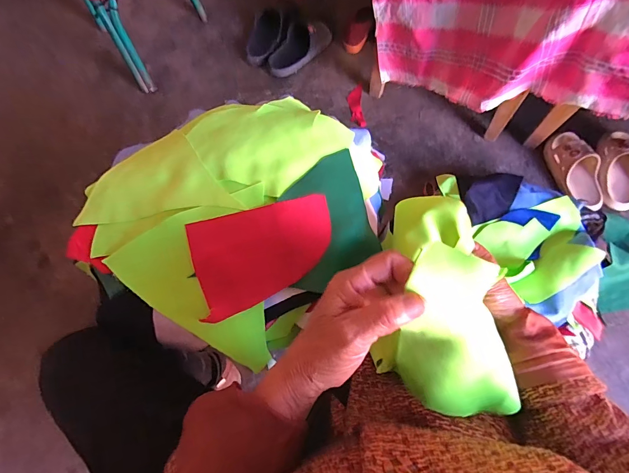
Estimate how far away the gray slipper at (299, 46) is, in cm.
109.0
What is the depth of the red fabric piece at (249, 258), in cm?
38.2
